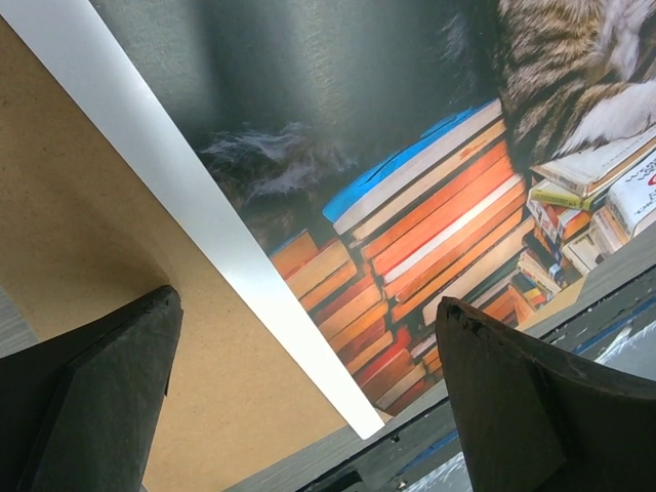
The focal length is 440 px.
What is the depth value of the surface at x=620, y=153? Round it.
Roughly 24 centimeters
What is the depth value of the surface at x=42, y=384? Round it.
Roughly 7 centimeters
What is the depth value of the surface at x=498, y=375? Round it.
Roughly 10 centimeters
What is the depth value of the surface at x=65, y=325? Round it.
Roughly 14 centimeters
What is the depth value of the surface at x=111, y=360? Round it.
Roughly 10 centimeters
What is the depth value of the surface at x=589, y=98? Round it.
Roughly 20 centimeters
